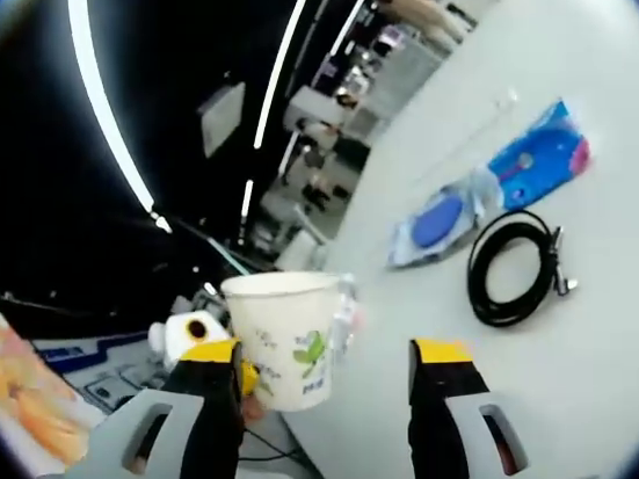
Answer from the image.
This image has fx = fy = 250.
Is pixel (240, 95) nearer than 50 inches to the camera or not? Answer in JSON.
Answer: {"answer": false}
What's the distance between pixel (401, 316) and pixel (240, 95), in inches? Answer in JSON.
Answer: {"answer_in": 140.6}
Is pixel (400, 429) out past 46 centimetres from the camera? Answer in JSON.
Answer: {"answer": false}
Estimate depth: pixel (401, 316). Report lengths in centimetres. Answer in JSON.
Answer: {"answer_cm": 31.5}
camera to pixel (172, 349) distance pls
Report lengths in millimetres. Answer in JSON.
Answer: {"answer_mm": 193}
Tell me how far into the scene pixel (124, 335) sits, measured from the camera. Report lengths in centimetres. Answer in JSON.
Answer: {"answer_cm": 307.4}
